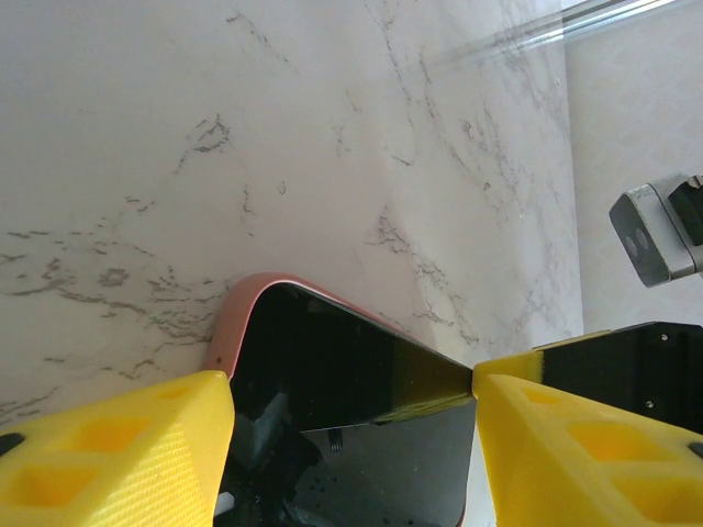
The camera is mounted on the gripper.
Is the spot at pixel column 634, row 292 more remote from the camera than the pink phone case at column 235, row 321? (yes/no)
Yes

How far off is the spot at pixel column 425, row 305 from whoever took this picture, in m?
0.206 m

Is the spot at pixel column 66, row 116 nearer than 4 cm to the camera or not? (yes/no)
No

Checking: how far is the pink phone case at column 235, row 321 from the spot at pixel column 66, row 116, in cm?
5.5 cm

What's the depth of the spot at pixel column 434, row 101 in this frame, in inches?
9.1 in

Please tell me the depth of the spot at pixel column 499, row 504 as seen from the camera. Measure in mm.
82 mm

